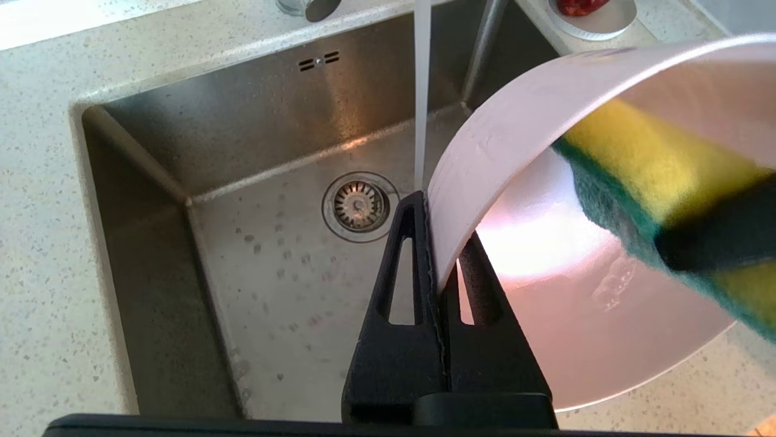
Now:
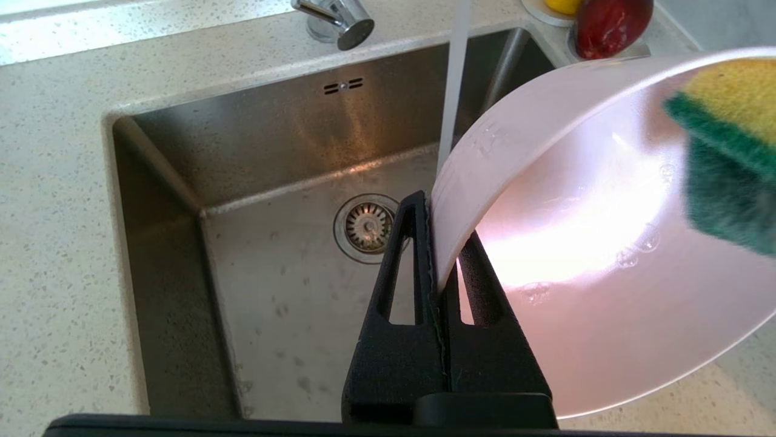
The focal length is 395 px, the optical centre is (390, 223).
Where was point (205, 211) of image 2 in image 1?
[191, 200]
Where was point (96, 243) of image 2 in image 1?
[72, 235]
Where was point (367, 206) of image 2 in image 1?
[355, 185]
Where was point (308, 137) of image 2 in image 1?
[288, 117]
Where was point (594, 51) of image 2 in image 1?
[576, 6]
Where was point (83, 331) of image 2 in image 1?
[64, 324]
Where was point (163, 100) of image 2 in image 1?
[132, 86]
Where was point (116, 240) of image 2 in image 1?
[92, 231]
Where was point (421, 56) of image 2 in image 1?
[397, 24]
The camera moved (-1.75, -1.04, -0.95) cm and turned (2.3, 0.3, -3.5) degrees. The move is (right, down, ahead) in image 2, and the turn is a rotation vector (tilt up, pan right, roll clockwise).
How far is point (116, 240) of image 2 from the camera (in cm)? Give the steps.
Match in image 1: (92, 231)
Lens distortion: small
With the camera's turn undone = (92, 231) rotated by (-2.3, -0.3, 3.5) degrees = (88, 229)
Disparity in x = 88 − 116 = -28 px
Pixels from centre = 88 − 390 = -302 px
Depth = (focal length × move right − pixels from centre × move ahead) / disparity = (395 × (-1.75) − (-302) × (-0.95)) / (-28) = (-691.25 − 286.9) / (-28) = -978.15 / (-28) = 34.9 cm
